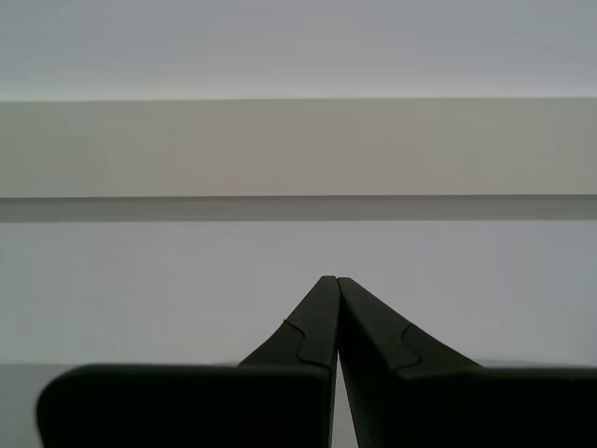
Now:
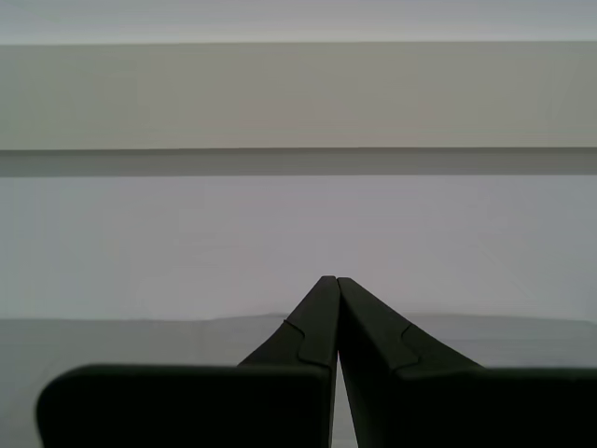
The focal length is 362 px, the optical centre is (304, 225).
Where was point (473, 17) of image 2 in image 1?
[466, 70]
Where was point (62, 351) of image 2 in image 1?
hidden
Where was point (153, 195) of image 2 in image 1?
[154, 238]
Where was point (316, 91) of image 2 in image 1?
[316, 139]
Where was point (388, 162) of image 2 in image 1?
[387, 206]
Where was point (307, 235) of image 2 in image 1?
[307, 277]
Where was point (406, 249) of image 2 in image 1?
[406, 291]
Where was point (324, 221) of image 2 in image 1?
[324, 263]
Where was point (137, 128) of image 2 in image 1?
[140, 174]
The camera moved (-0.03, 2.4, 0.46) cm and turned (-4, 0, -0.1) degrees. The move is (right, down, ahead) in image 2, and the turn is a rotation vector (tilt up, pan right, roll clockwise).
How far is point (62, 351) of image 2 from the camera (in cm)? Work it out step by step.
In image 1: hidden, so can't triangulate
Depth ≈ 51.0 cm
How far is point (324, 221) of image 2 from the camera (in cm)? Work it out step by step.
In image 1: (324, 263)
Lens distortion: small
Without the rotation = (324, 263) rotated by (4, 0, 0.1) degrees = (324, 238)
Shift in y = 238 − 221 = 17 px
Pixels from centre = 238 − 225 = 13 px
Depth = (focal length × move down − pixels from centre × move ahead) ÷ shift = (362 × 2.4 − 13 × 0.46) ÷ 17 = (868.8 − 5.98) ÷ 17 = 862.82 ÷ 17 = 50.8 cm
